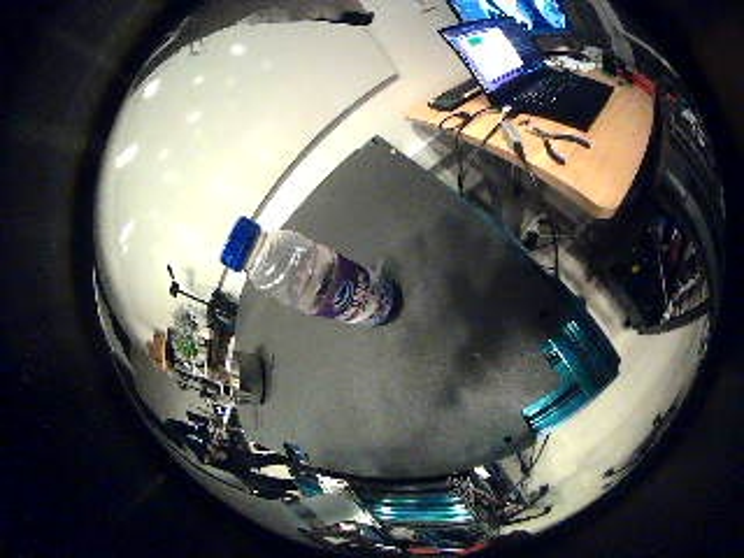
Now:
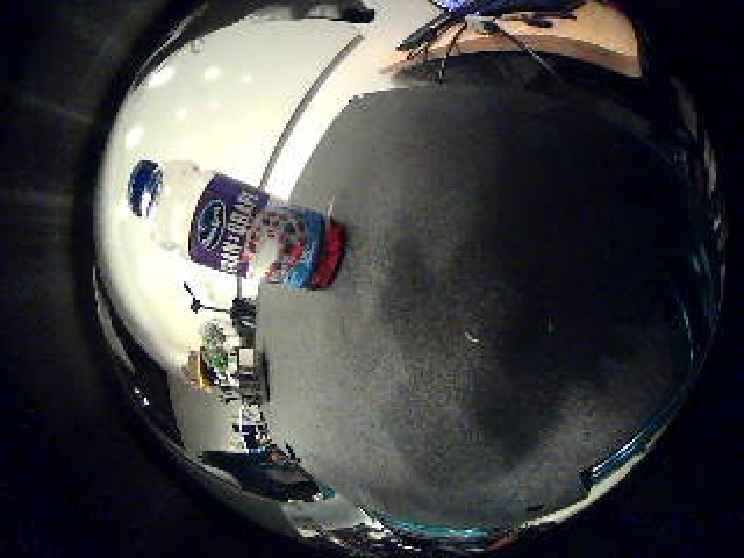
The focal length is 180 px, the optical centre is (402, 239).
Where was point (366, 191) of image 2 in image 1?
[415, 269]
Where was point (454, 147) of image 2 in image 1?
[476, 269]
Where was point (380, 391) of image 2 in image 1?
[428, 380]
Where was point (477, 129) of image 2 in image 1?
[489, 263]
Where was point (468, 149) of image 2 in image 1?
[482, 274]
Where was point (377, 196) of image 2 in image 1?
[426, 277]
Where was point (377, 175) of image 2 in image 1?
[425, 261]
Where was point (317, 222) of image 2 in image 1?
[389, 287]
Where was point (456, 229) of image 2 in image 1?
[472, 312]
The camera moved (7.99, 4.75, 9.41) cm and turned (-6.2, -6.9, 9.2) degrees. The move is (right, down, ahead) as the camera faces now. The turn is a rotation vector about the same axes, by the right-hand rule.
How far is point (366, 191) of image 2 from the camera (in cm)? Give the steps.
In image 1: (415, 269)
Lens distortion: small
With the camera's turn undone = (415, 269) rotated by (6.2, 6.9, -9.2) degrees = (440, 245)
Shift in x = 440 - 366 = 74 px
Pixels from centre = 440 - 402 = 38 px
Depth = (focal length * move right - pixels from centre * move ahead) / shift = (180 * 7.99 - 38 * 9.41) / 74 = (1438.2 - 357.58) / 74 = 1080.62 / 74 = 14.6 cm
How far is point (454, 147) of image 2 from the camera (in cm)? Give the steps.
In image 1: (476, 269)
Lens distortion: too large to triangulate
Depth by eye ~ 8.9 cm
